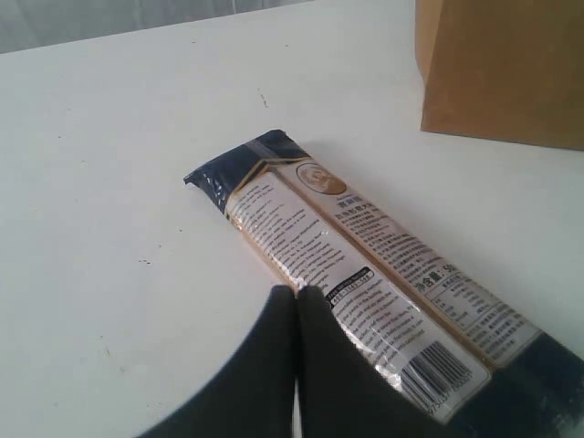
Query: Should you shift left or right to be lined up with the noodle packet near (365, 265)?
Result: right
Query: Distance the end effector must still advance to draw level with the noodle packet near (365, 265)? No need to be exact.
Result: 5 in
